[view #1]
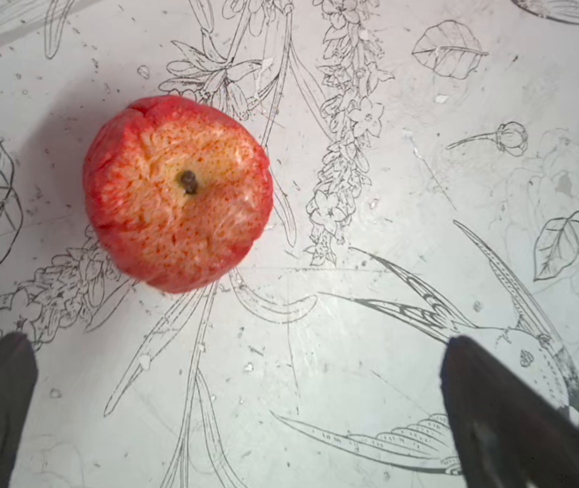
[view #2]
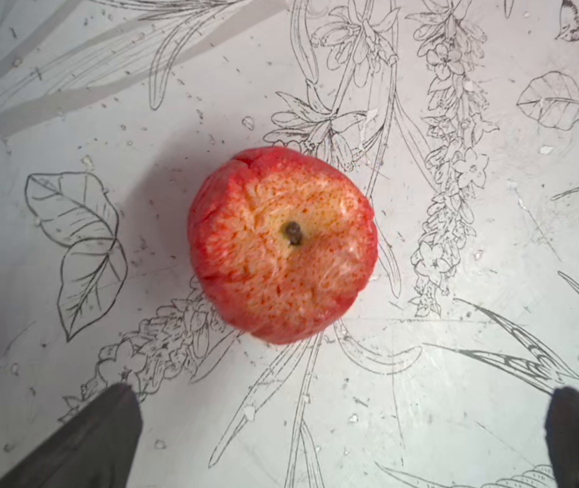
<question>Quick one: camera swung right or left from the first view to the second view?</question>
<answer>Left</answer>
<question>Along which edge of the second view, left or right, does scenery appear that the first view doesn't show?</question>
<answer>Left</answer>
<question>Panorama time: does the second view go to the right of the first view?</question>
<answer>No</answer>
